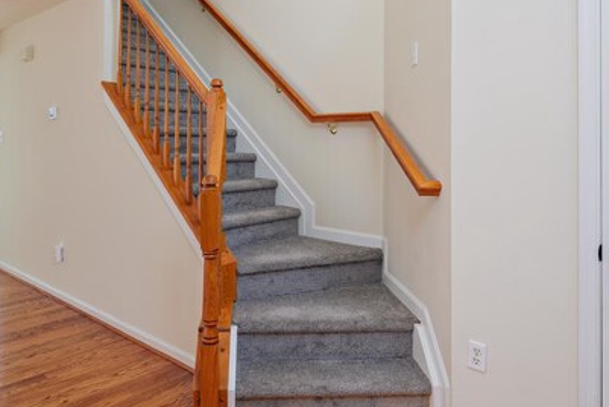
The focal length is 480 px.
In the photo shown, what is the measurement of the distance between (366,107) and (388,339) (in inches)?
54.9

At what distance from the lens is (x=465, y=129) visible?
1.93 meters

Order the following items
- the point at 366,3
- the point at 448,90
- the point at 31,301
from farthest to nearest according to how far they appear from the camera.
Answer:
the point at 31,301
the point at 366,3
the point at 448,90

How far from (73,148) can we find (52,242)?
828mm

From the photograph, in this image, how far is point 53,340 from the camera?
9.63ft

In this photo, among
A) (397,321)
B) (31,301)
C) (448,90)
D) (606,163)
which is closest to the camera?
(606,163)

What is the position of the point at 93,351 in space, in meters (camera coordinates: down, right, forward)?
(0.87, -1.25, 2.82)

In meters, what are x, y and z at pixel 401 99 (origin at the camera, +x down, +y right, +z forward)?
(-0.56, 0.51, 2.59)

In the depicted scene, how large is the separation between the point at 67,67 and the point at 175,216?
5.51 ft

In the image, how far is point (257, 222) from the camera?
2.98 metres

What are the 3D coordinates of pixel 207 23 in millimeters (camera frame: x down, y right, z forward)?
(-1508, -818, 3945)

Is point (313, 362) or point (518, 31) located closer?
point (518, 31)

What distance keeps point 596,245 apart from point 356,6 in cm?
199

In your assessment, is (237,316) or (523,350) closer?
(523,350)

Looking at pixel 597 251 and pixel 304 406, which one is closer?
pixel 597 251

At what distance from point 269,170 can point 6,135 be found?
2.57m

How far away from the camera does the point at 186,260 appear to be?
8.42 feet

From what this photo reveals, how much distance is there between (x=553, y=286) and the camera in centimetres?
180

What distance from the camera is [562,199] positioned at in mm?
1762

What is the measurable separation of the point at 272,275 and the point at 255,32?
6.36 ft

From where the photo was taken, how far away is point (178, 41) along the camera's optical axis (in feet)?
13.8

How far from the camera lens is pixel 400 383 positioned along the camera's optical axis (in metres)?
2.15

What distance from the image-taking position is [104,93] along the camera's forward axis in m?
3.07
